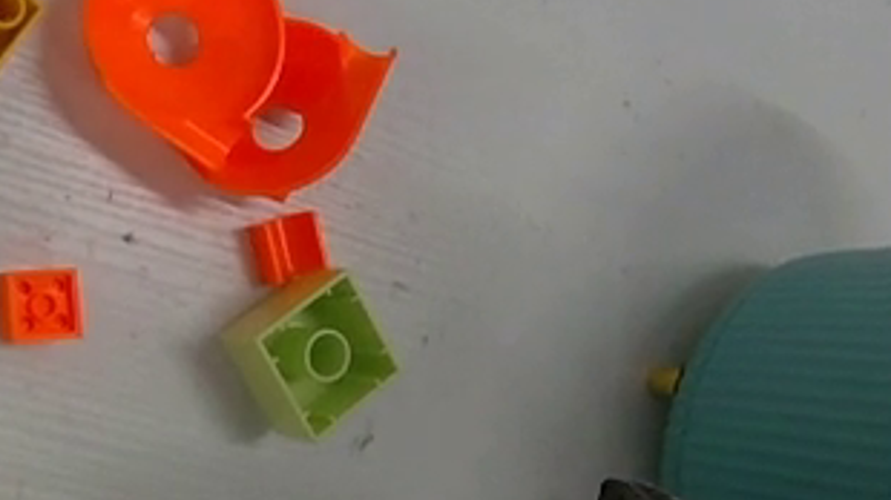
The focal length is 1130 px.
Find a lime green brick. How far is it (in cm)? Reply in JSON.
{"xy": [311, 354], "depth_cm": 28.5}
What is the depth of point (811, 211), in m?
0.407
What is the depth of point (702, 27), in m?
0.370
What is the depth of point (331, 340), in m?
0.281
